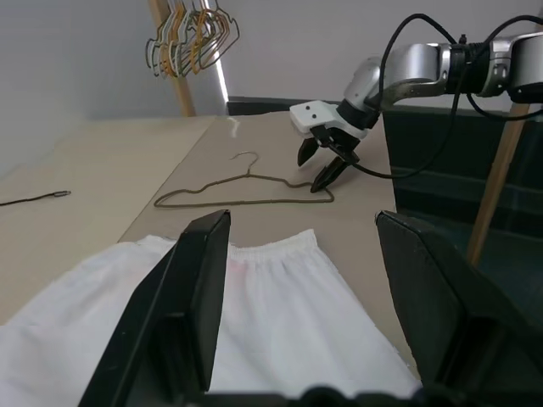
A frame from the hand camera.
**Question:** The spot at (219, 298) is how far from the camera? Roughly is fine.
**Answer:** Roughly 85 mm

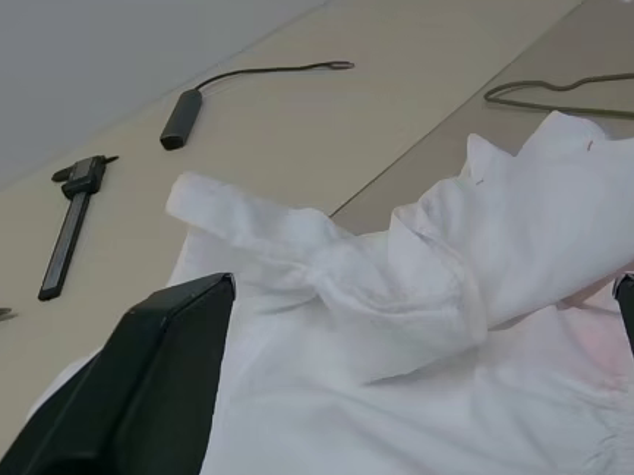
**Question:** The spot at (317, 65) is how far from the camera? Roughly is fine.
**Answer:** Roughly 704 mm

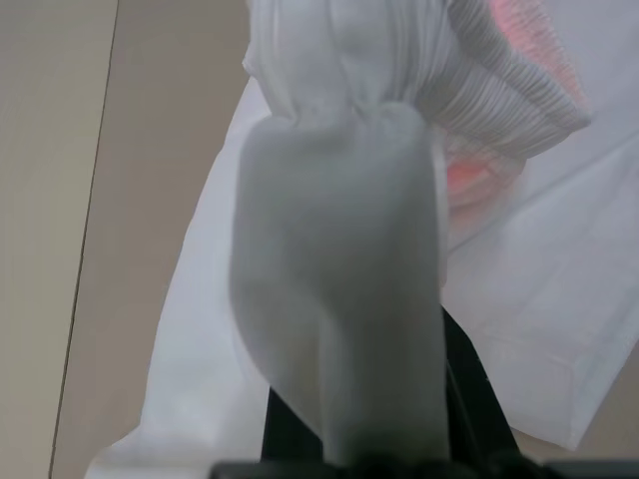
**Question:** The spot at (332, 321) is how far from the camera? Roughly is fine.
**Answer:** Roughly 67 mm

